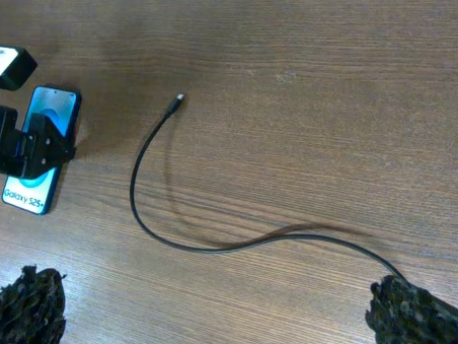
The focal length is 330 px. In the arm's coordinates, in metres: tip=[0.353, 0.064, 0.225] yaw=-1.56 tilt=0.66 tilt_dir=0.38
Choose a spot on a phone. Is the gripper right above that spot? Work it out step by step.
Phone: pixel (35, 193)
Spot straight below the gripper: (290, 246)
Error right in the image ≈ -0.303 m
Error up in the image ≈ 0.058 m
Image right, in the arm's axes = (cos(yaw), sin(yaw)) = (cos(-1.56), sin(-1.56)) = (0.011, -1.000)
Image up, in the arm's axes = (-sin(yaw), cos(yaw)) = (1.000, 0.011)
Move = error right · image right + error up · image up = -0.303 · (0.011, -1.000) + 0.058 · (1.000, 0.011) = (0.055, 0.304) m
Target = tip + move = (0.353, 0.064) + (0.055, 0.304) = (0.408, 0.368) m
Length of the move = √(0.055² + 0.304²) = 0.309 m
Lined up (within 0.02 m)? 0.309 ≥ 0.02, so no
